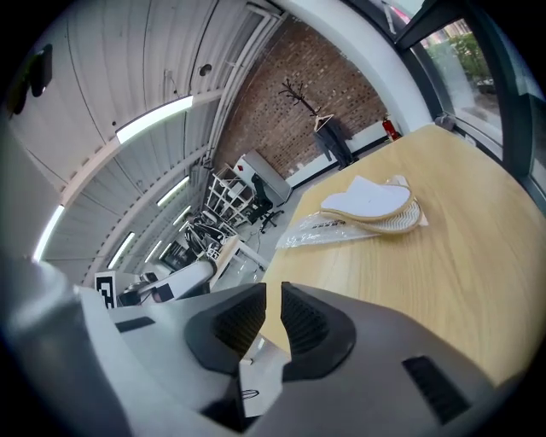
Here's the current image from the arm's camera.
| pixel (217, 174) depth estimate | 148.0 in. |
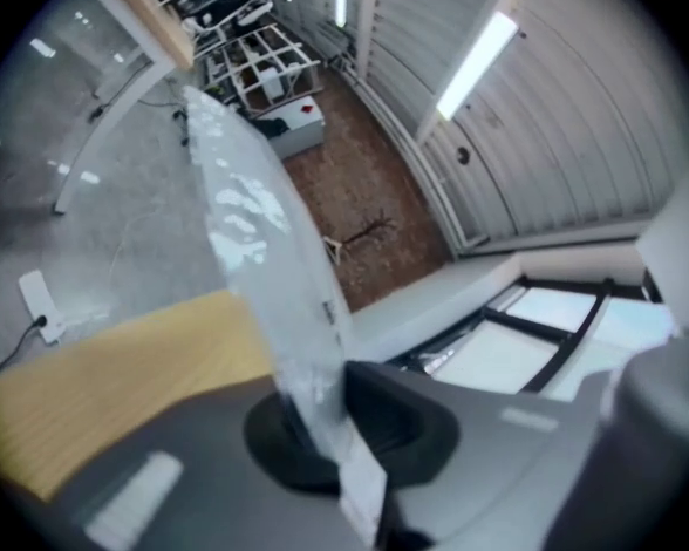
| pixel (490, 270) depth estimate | 58.4 in. |
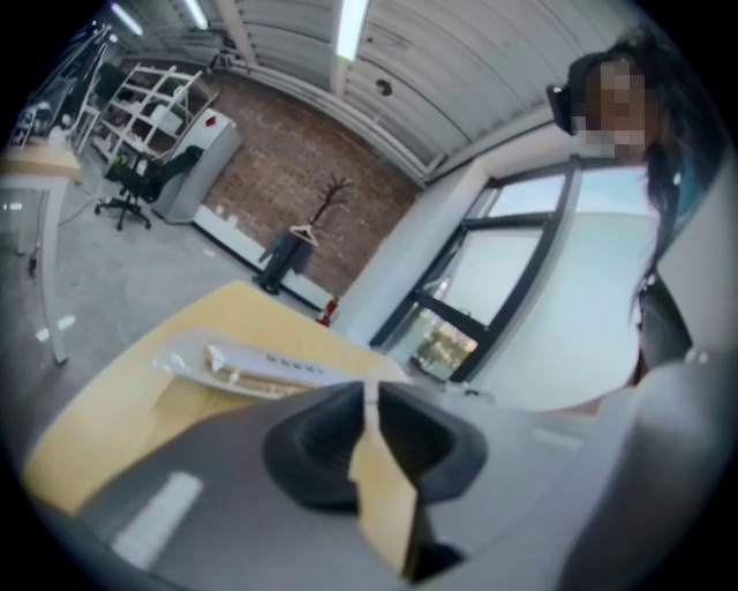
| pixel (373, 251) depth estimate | 101.4 in. |
